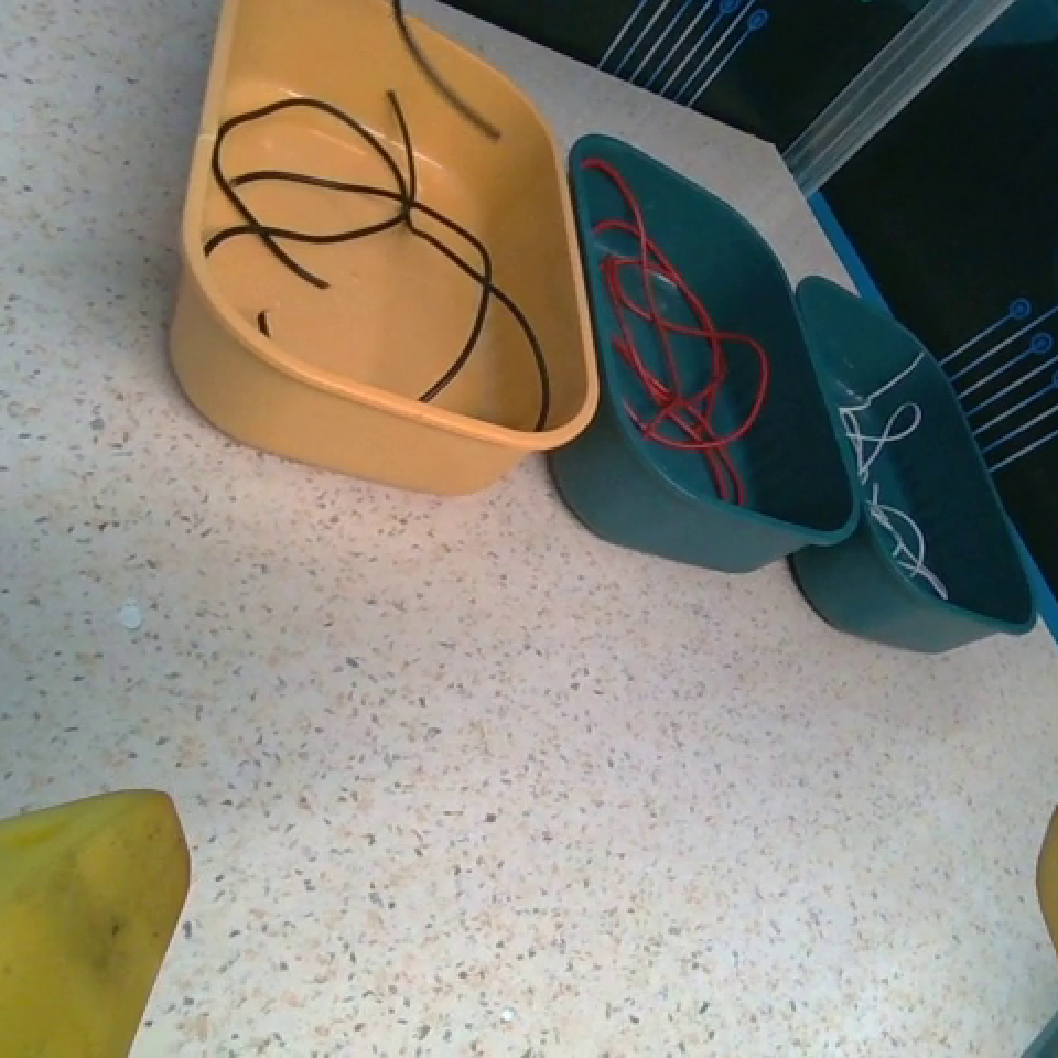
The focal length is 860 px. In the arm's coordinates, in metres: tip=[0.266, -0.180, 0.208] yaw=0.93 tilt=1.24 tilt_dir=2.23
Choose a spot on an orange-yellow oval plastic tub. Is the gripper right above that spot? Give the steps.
Orange-yellow oval plastic tub: at (333, 430)
Where the gripper would land: (147, 1041)
Error right in the picture ≈ -0.005 m (measured parallel to the ground, though from here the point appears right of the landing spot)
Error up in the picture ≈ 0.181 m
Picture right, in the arm's axes = (cos(yaw), sin(yaw)) = (cos(0.93), sin(0.93)) = (0.598, 0.802)
Picture up, in the arm's axes = (-sin(yaw), cos(yaw)) = (-0.802, 0.598)
Move = error right × picture right + error up × picture up = -0.005 × (0.598, 0.802) + 0.181 × (-0.802, 0.598) = (-0.148, 0.104) m
Target = tip + move = (0.266, -0.180) + (-0.148, 0.104) = (0.118, -0.076) m
Distance to move = √((-0.148)² + 0.104²) = 0.181 m
Lined up (within 0.02 m)? 0.181 ≥ 0.02, so no
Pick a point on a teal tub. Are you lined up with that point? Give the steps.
Teal tub: at (664, 519)
Where the gripper would land: (147, 1041)
Error right in the picture ≈ 0.143 m
Error up in the picture ≈ 0.211 m
Picture right, in the arm's axes = (cos(yaw), sin(yaw)) = (cos(0.93), sin(0.93)) = (0.598, 0.802)
Picture up, in the arm's axes = (-sin(yaw), cos(yaw)) = (-0.802, 0.598)
Move = error right × picture right + error up × picture up = 0.143 × (0.598, 0.802) + 0.211 × (-0.802, 0.598) = (-0.084, 0.241) m
Target = tip + move = (0.266, -0.180) + (-0.084, 0.241) = (0.182, 0.061) m
Distance to move = √((-0.084)² + 0.241²) = 0.255 m
Lined up (within 0.02 m)? 0.255 ≥ 0.02, so no
